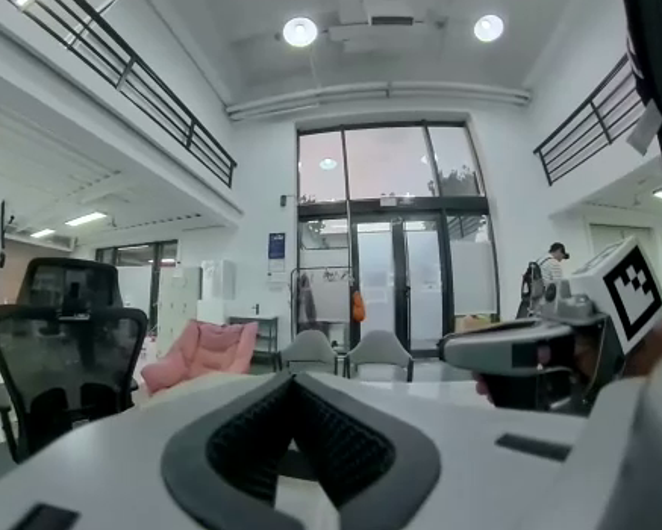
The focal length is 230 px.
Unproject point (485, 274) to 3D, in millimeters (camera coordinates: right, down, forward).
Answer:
(2796, 174, 3854)

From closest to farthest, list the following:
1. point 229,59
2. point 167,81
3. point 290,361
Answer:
point 290,361
point 167,81
point 229,59

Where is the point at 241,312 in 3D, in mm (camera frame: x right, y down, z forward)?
(-1503, 824, 3631)

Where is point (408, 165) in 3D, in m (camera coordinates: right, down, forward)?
(1.519, -1.887, 4.185)

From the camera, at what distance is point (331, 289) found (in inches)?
147.85

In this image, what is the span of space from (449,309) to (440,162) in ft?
9.080

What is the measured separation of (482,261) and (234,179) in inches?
191.46

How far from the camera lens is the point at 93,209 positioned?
2505 millimetres

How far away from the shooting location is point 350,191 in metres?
4.131

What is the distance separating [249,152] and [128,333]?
4.385 meters

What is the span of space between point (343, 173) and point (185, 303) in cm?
370.7

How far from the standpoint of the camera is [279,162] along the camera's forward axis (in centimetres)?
398.9

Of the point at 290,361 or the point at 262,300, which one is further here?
the point at 262,300

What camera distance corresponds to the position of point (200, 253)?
12.560ft

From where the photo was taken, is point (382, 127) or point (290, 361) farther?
point (382, 127)

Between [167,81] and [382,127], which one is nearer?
[167,81]

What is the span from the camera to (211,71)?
2896mm

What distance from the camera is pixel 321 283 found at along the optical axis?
376.9 cm

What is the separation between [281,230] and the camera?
12.474ft

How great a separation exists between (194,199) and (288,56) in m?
3.485

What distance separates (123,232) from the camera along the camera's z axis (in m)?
3.924

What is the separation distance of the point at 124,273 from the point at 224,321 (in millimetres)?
3200

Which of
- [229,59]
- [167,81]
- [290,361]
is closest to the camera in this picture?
[290,361]
